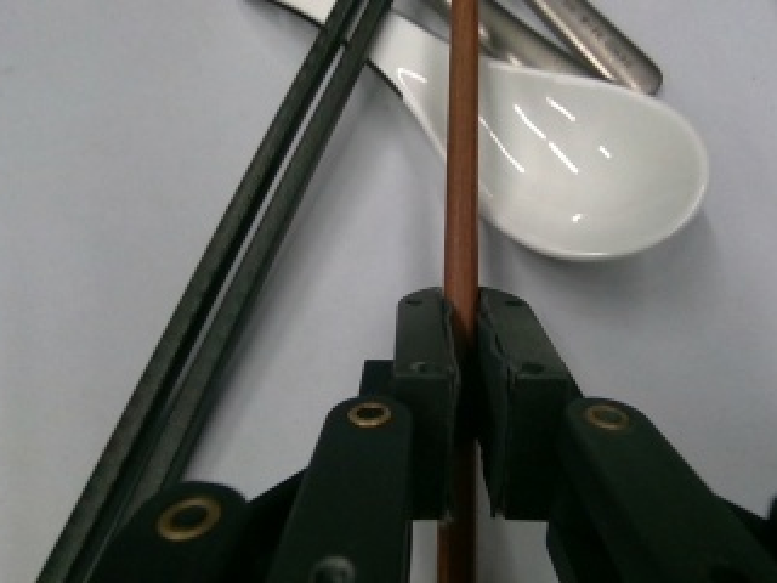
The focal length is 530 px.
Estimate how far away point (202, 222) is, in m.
0.126
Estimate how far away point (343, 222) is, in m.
0.124
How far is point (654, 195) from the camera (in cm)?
10.0
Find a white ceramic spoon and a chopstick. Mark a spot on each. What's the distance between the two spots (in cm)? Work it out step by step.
White ceramic spoon: pixel (593, 154), depth ≈ 10.8 cm
Chopstick: pixel (146, 455), depth ≈ 10.7 cm
Gap in the image plane ≈ 11.0 cm
Depth gap = 10.8 − 10.7 = 0.1 cm
Total distance = √(gap in the image plane² + depth gap²) = √(11.0² + 0.1²) = 11.0 cm
